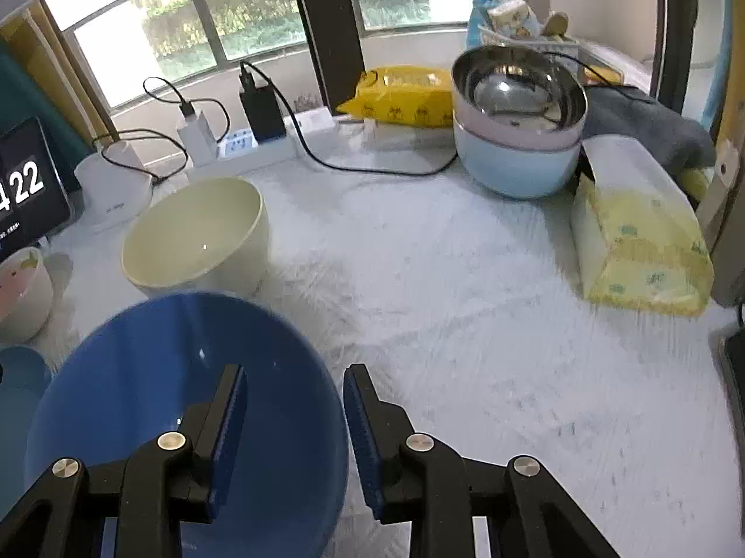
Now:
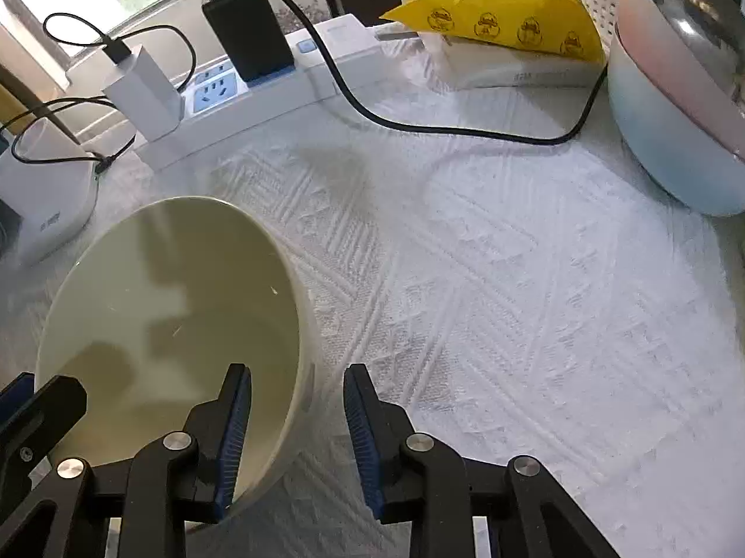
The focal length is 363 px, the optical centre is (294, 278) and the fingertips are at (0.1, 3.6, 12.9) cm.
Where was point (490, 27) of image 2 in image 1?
[397, 114]
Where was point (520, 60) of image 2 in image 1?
[414, 132]
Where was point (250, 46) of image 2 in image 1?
[262, 122]
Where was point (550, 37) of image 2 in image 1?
[434, 116]
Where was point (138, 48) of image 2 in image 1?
[199, 111]
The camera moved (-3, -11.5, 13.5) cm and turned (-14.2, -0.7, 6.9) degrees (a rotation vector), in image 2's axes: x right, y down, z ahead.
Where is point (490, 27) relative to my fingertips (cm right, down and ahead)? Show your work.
Match in image 1: (397, 114)
Lens distortion: too large to triangulate
Estimated depth ≈ 15.3 cm
Right of the camera ≈ 11.6 cm
Down from the camera ≈ -14.9 cm
Offset = (right, down, depth) - fingertips = (11.6, -14.9, 15.3) - (0.1, 3.6, 12.9) = (11.5, -18.5, 2.4) cm
Between the fingers? no
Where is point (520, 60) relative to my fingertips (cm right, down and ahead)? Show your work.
Match in image 1: (414, 132)
Lens distortion: too large to triangulate
Estimated depth ≈ 15.8 cm
Right of the camera ≈ 13.7 cm
Down from the camera ≈ -13.2 cm
Offset = (right, down, depth) - fingertips = (13.7, -13.2, 15.8) - (0.1, 3.6, 12.9) = (13.6, -16.8, 2.9) cm
Between the fingers? no
